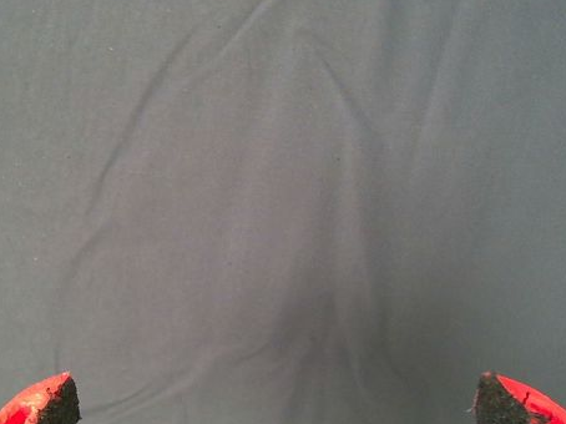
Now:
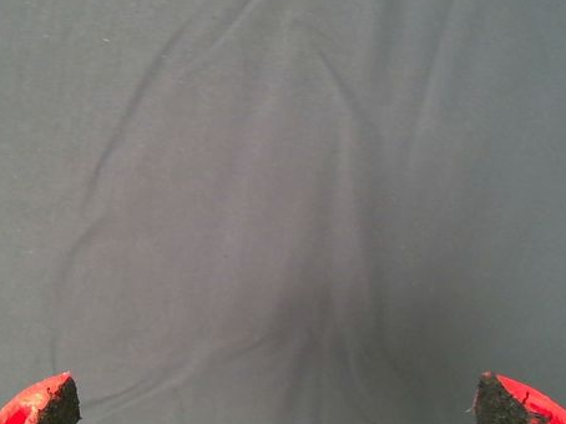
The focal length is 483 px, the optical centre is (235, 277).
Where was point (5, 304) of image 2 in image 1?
[9, 311]
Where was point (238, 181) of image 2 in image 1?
[242, 188]
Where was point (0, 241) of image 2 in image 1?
[5, 248]
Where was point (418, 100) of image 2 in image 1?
[421, 108]
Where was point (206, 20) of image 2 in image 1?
[210, 29]
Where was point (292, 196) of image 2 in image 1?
[295, 203]
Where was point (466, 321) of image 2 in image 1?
[469, 327]
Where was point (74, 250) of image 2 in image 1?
[78, 256]
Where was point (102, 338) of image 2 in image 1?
[106, 344]
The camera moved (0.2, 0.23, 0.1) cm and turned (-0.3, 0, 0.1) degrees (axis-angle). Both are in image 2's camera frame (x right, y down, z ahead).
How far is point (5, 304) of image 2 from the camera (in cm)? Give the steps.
Match in image 1: (9, 311)
Lens distortion: small
With the camera's turn undone = (9, 311) rotated by (0.3, 0, -0.1) degrees = (9, 309)
Disparity in y = 309 − 304 = 5 px, too small to triangulate
Estimated depth ≈ 27.7 cm
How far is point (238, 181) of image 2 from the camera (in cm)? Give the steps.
Match in image 1: (242, 188)
Lens distortion: small
With the camera's turn undone = (242, 188) rotated by (0.3, 0, -0.1) degrees = (242, 185)
Disparity in x = 242 − 238 = 4 px, too small to triangulate
Estimated depth ≈ 26.4 cm
